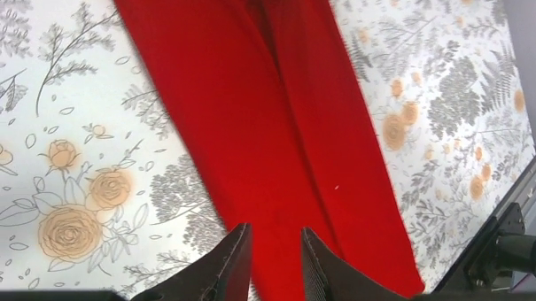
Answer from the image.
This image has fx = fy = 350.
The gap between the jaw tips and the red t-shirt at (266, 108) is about 200 mm.
